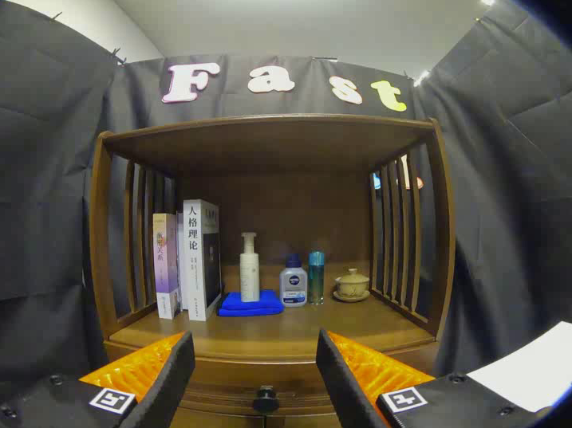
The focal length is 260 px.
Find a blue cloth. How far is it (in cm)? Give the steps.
Position in the image: (266, 306)
Edges: (220, 305), (279, 301)
Size in pixels = √((279 − 220)² + (305 − 301)²) = 59 px
Actual size ≈ 12.5 cm
Depth = focal length × actual size / size in pixels = 260 × 12.5 / 59 = 55.1 cm
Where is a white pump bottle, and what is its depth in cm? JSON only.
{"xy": [248, 258], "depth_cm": 58.6}
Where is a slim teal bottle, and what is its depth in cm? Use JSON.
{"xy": [315, 268], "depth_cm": 57.6}
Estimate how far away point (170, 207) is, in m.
0.660
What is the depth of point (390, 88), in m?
1.201
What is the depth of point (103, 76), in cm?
88.2
